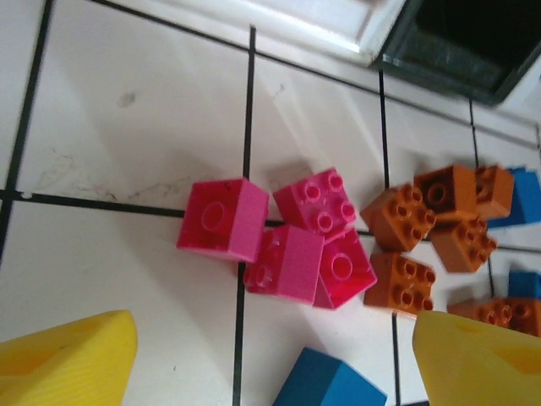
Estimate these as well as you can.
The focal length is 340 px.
width across the pink brick @ [314, 203] ... 35 mm
range to the magenta brick @ [226, 211] ... 139 mm
